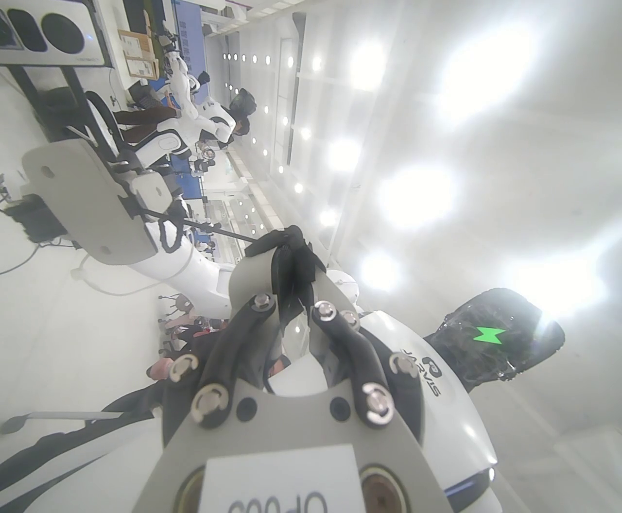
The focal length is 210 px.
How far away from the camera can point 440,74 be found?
3109 mm

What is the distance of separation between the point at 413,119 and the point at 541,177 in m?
1.89

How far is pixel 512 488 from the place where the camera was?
2.94 m

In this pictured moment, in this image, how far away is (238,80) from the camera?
6.68 metres

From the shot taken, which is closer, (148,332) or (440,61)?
(148,332)

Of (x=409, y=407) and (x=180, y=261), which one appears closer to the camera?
(x=409, y=407)

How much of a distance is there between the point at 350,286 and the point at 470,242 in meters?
3.35

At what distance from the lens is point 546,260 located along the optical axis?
2.42 metres

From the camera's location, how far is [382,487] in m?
0.05

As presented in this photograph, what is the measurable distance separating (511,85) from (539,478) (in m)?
4.77

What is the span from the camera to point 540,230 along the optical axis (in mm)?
2441

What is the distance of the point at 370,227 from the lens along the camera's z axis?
14.752 ft

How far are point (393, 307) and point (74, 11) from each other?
4.71 meters

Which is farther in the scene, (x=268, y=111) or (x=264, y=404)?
(x=268, y=111)

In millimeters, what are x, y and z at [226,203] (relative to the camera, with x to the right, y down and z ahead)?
(-2311, -1618, 6843)

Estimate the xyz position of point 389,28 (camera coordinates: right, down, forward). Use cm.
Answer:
(147.3, -367.9, 352.2)

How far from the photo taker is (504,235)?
2.71 meters
